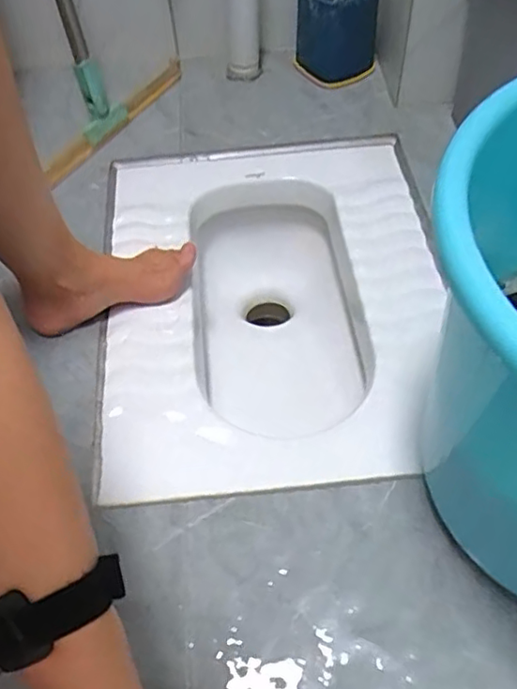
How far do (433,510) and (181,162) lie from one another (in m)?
0.624

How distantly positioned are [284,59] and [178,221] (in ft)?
1.271

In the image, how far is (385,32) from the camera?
1.068m

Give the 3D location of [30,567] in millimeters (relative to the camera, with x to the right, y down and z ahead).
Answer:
(-105, 103, 276)

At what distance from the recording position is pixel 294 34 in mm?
1038

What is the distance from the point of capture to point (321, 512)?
571 mm

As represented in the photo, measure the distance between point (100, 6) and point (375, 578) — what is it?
0.916 metres

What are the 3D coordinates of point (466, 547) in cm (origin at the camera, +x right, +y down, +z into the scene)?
(17.4, 17.0, 51.1)

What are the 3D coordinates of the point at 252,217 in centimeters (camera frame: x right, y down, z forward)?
(-0.9, -19.3, 94.1)

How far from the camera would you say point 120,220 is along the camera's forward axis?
2.907 ft

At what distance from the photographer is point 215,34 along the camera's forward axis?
1026 mm

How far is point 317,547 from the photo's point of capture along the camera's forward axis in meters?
0.551

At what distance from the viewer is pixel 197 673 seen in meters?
0.498

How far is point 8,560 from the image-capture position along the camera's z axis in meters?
0.275

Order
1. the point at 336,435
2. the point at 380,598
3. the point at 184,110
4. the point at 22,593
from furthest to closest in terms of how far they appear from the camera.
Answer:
the point at 184,110 → the point at 336,435 → the point at 380,598 → the point at 22,593

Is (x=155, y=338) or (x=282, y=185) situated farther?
(x=282, y=185)

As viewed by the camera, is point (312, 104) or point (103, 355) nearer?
point (103, 355)

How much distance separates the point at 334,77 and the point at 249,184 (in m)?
0.279

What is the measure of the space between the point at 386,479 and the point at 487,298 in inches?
12.83

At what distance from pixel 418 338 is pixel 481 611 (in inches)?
11.15

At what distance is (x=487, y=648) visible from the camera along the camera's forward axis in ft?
1.604

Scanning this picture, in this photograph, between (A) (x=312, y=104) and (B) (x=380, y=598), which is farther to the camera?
(A) (x=312, y=104)

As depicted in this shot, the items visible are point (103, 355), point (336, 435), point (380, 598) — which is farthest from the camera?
point (103, 355)
